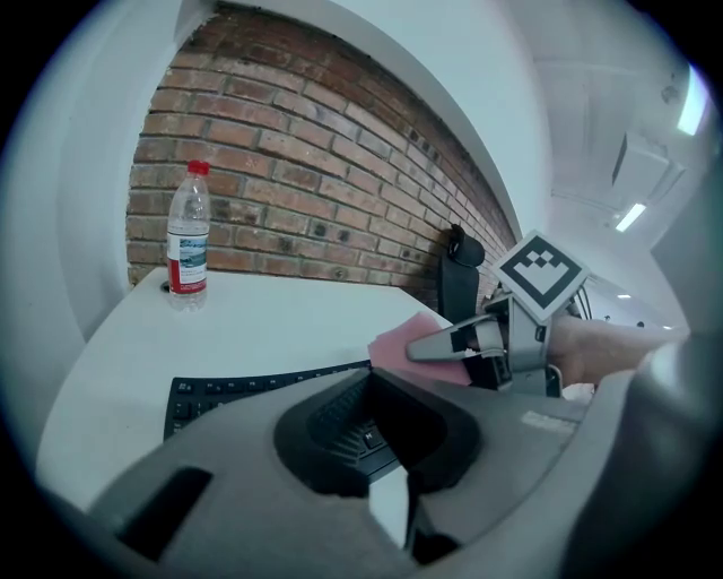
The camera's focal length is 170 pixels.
Need to know how much deeper the spot at pixel (325, 167) is than the spot at pixel (330, 347). Answer in inches.

4.8 inches.

From the camera, how far is the cloth at pixel (401, 338)? Answer in inches.

8.2 inches.

Distance between the cloth at pixel (401, 338) and the keyboard at pixel (225, 396) please
Answer in inches.

7.8 inches.

